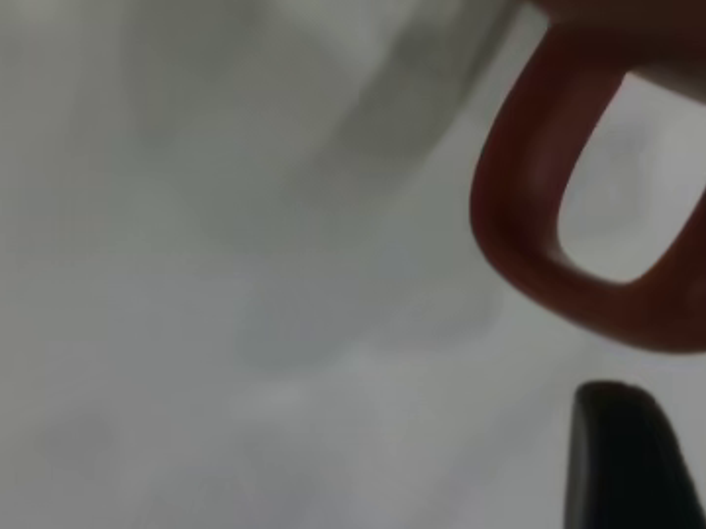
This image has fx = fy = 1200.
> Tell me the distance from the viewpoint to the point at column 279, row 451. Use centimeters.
~23.5cm.
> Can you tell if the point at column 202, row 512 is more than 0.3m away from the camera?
Nope.
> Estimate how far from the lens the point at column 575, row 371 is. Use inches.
~9.6in.
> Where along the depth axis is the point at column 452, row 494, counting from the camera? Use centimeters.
~25.1cm.
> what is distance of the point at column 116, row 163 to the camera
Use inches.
~8.0in.
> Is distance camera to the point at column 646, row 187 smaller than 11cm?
Nope.
